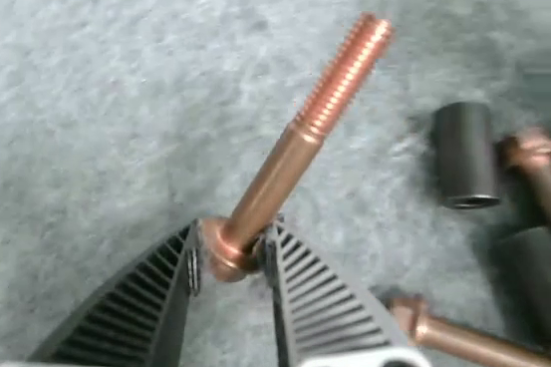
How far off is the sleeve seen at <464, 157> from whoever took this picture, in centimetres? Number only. 14.6
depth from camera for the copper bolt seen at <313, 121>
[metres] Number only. 0.114
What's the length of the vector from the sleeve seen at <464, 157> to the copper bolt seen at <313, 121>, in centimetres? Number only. 6.5
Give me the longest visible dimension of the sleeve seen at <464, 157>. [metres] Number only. 0.036
